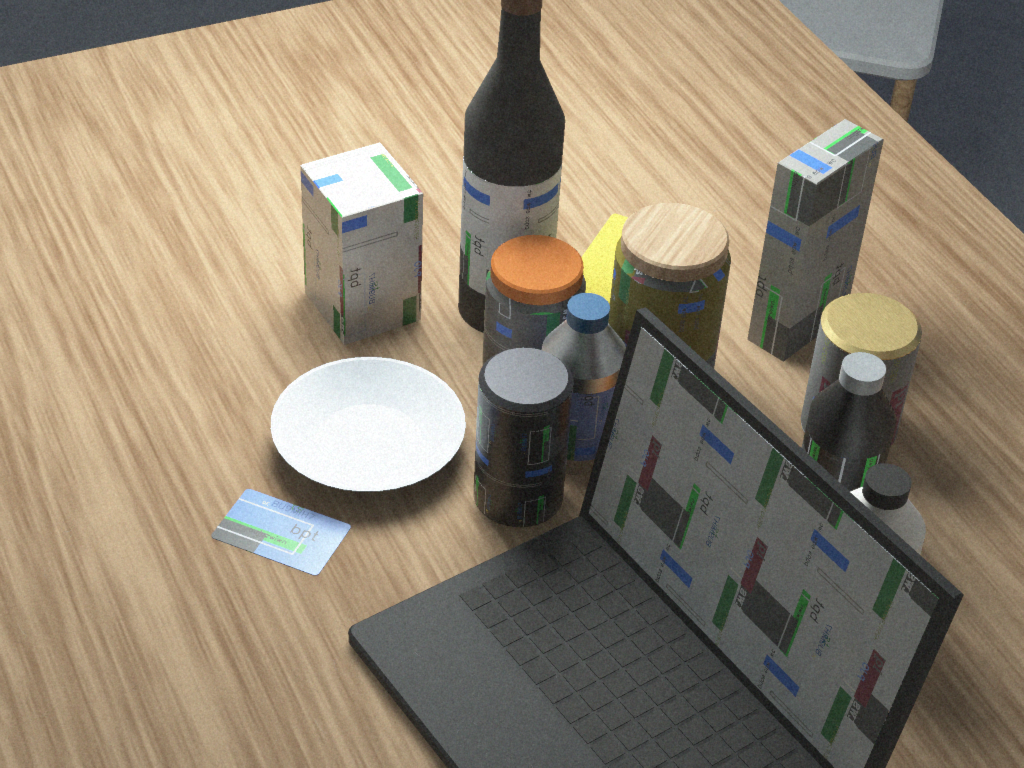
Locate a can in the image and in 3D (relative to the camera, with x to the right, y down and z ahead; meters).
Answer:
[522,436], at (0.007, 0.036, 1.313)

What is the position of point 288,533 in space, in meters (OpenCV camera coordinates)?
(-0.160, 0.107, 1.364)

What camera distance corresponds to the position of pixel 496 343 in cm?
145.6

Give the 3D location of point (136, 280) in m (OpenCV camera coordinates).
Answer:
(-0.308, -0.085, 1.565)

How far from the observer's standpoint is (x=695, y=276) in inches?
54.31

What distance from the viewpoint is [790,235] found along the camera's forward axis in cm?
145.2

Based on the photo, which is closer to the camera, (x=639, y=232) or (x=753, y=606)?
(x=753, y=606)

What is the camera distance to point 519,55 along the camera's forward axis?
4.531ft

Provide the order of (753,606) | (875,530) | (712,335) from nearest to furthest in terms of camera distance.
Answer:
(875,530) < (753,606) < (712,335)

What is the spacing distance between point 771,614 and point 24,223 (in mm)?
752

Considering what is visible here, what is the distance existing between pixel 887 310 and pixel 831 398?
0.406 ft

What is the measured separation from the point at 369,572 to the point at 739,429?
296mm

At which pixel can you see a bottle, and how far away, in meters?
(508, 155), 1.414 meters

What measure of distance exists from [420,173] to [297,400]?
330mm

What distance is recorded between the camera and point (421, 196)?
4.784 ft

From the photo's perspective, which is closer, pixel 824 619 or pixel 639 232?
pixel 824 619

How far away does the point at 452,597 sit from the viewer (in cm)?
131.2

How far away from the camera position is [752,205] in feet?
5.509

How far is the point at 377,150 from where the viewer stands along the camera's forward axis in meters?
1.494
